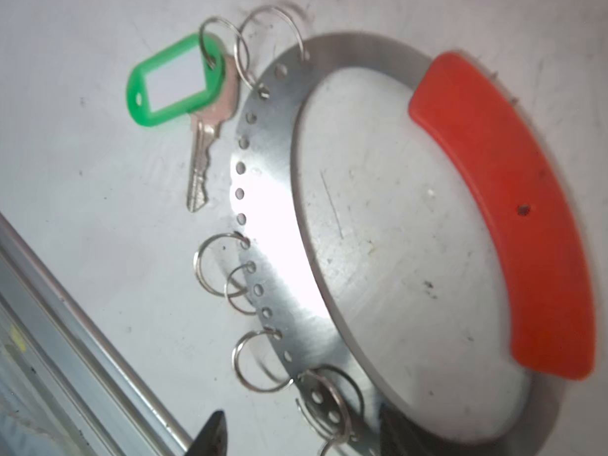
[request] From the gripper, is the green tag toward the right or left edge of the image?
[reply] left
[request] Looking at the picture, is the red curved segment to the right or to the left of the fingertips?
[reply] right
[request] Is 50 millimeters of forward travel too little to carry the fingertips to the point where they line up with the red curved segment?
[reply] no
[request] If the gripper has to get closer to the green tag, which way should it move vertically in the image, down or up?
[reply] up
